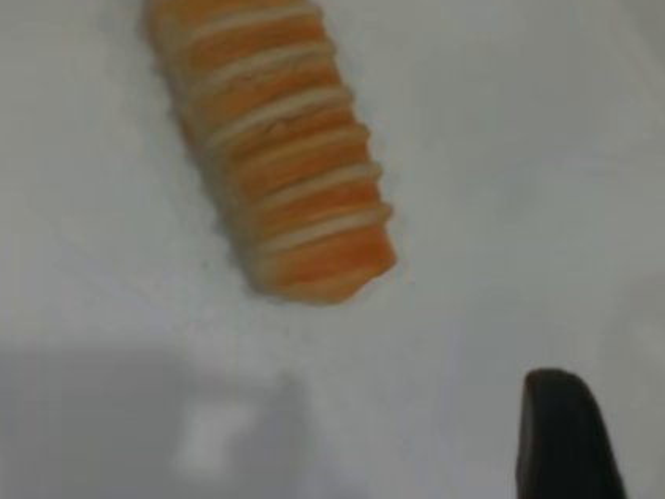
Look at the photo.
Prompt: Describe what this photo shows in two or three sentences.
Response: An orange-brown piece of bread or pastry with pale raised ridges across it lies on a plain whitish surface, running off the top edge of the picture. A dark, rounded gripper finger pokes in at the bottom right. The image is rather blurry, and a grey shadow falls across the lower left.

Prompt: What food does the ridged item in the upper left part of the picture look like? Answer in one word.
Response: Bread

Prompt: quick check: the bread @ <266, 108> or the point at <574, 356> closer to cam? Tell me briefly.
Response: The bread @ <266, 108> is in front.

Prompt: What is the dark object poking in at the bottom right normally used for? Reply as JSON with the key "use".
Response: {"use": "gripping and picking up objects"}

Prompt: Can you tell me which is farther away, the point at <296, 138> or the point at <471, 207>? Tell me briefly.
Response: The point at <471, 207> is further.

